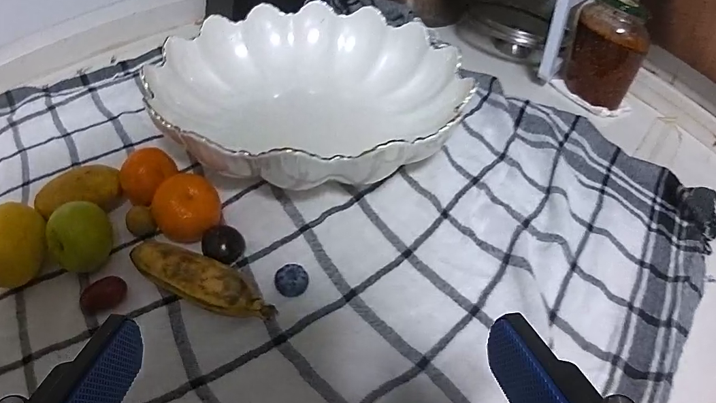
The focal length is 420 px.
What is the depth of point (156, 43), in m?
0.538
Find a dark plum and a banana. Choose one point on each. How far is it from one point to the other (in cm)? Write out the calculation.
Dark plum: at (223, 243), depth ≈ 26.1 cm
Banana: at (200, 275), depth ≈ 23.6 cm
Offset in the image plane ≈ 1.8 cm
Depth offset = 26.1 - 23.6 = 2.5 cm
Total distance = sqrt(offset in the image plane^2 + depth offset^2) = sqrt(1.8^2 + 2.5^2) = 3.1 cm
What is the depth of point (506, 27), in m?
0.478
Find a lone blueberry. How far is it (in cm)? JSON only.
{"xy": [291, 279], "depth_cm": 25.0}
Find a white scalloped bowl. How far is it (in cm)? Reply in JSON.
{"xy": [308, 52], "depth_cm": 45.2}
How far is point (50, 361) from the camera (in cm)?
21.0
